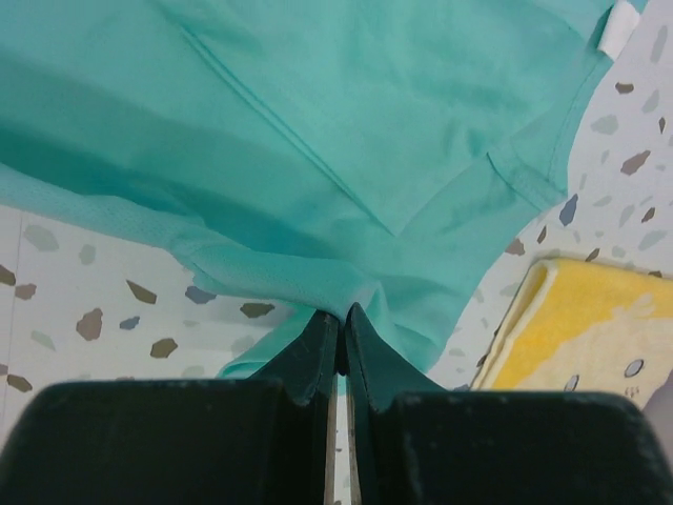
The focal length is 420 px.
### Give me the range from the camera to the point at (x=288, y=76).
about 18.9 centimetres

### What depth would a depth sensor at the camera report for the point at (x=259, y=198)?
about 20.9 centimetres

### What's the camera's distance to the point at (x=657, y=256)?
about 31.8 centimetres

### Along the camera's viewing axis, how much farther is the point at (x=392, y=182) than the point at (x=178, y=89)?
about 4.3 centimetres

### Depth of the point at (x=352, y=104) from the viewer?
about 20.3 centimetres

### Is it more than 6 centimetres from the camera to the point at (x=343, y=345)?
yes

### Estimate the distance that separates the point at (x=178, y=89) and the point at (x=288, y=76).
about 4.9 centimetres

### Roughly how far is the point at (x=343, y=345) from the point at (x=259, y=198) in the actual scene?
about 12.8 centimetres

